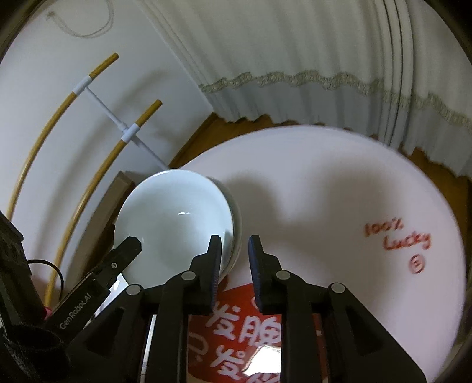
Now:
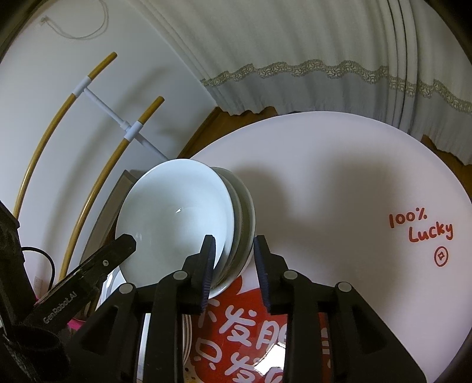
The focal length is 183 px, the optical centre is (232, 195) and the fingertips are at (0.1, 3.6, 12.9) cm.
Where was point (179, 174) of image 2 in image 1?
[177, 183]
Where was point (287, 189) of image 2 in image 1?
[277, 199]
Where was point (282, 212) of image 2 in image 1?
[271, 220]
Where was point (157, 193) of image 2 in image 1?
[156, 199]
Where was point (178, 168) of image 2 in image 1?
[177, 178]
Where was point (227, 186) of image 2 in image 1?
[224, 195]
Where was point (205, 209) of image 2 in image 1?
[202, 215]
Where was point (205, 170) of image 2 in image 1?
[203, 180]
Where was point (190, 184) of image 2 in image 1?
[188, 192]
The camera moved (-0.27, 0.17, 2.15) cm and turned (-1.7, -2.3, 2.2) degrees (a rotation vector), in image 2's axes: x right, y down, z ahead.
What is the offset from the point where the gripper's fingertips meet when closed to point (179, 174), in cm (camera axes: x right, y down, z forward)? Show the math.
In image 1: (177, 183)
Lens distortion: small
Without the rotation = (177, 183) rotated by (1.7, 2.3, -2.2) degrees = (184, 180)
Disparity in y = 180 − 174 = 6 px, too small to triangulate
Depth ≈ 15.2 cm
Right of the camera ≈ -4.6 cm
Down from the camera ≈ -1.8 cm
From the fingertips = (right, down, depth) − fingertips = (-4.6, -1.8, 15.2) − (0.1, 3.6, 12.9) = (-4.7, -5.4, 2.3) cm
Would the fingertips close on that exact spot? no
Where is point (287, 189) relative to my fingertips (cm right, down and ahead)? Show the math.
In image 1: (277, 199)
Lens distortion: small
Without the rotation = (277, 199) rotated by (1.7, 2.3, -2.2) degrees = (285, 192)
Disparity in y = 192 − 189 = 3 px, too small to triangulate
Depth ≈ 19.2 cm
Right of the camera ≈ 6.0 cm
Down from the camera ≈ -0.7 cm
From the fingertips = (right, down, depth) − fingertips = (6.0, -0.7, 19.2) − (0.1, 3.6, 12.9) = (5.9, -4.3, 6.3) cm
Would the fingertips close on that exact spot? no
